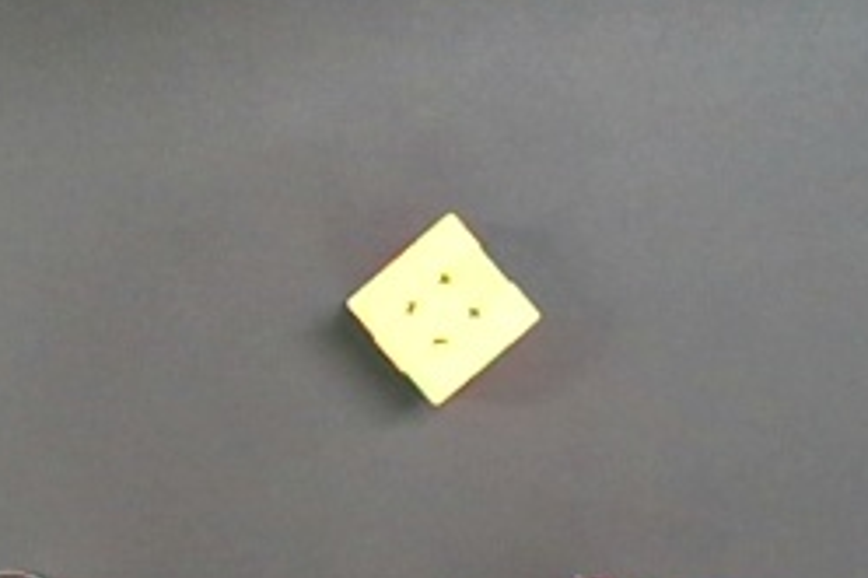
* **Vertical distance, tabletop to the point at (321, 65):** 0.0 centimeters.
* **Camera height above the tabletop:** 60.5 centimeters.
